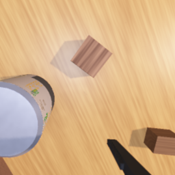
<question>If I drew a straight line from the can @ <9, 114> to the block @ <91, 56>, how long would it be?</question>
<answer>11.9 centimetres</answer>
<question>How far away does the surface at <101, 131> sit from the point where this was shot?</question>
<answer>25.7 centimetres</answer>
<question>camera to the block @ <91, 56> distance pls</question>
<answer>20.3 centimetres</answer>
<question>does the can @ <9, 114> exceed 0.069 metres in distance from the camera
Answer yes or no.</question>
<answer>yes</answer>
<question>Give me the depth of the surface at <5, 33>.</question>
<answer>22.1 centimetres</answer>
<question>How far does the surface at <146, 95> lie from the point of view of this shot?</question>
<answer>25.6 centimetres</answer>
